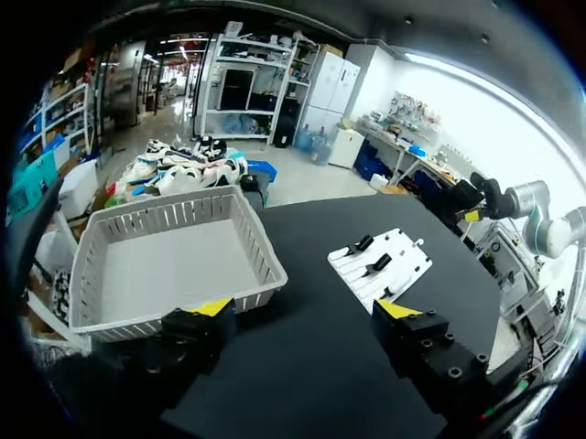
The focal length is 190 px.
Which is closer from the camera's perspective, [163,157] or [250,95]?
[163,157]

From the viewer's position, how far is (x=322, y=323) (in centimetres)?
28.6

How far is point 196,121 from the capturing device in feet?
8.340

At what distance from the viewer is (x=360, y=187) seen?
262.8cm

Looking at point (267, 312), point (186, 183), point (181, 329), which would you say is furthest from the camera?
point (186, 183)

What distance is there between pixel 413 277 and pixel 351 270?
175mm

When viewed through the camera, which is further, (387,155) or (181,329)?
(387,155)

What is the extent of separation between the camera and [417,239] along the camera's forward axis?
1.818ft

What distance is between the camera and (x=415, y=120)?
266.1cm

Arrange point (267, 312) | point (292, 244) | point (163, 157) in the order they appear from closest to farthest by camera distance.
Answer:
point (267, 312) → point (292, 244) → point (163, 157)

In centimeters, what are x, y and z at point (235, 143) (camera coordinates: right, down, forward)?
(-116.5, -144.0, 280.5)

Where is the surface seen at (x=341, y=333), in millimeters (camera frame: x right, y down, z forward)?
(56, 167, 278)

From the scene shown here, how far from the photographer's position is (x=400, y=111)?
2.842 meters

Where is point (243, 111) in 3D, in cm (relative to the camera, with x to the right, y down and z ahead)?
(-95.4, -179.8, 239.5)

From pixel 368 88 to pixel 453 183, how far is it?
2417 millimetres

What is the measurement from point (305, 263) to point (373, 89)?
401.7cm

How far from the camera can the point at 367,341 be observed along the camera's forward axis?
274mm

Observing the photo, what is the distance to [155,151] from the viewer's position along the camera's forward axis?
0.768 meters

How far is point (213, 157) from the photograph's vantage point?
1.014 m

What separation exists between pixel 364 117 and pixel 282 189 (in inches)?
89.31

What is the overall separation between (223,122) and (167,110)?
2.538 metres

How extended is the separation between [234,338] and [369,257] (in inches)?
12.71

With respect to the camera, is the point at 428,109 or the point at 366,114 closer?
the point at 428,109
